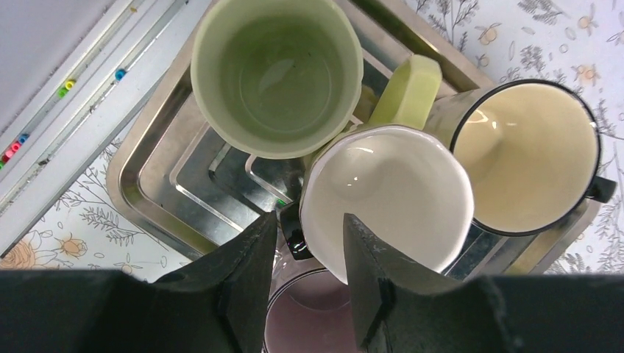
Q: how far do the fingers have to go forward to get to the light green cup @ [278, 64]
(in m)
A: 0.138 m
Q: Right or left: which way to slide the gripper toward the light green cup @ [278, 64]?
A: Left
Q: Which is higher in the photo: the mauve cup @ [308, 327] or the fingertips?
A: The fingertips
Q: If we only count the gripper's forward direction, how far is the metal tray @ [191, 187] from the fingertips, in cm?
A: 8.0 cm
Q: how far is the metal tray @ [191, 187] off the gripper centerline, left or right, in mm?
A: Left by 98 mm
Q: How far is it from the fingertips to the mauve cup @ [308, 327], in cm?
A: 14.0 cm
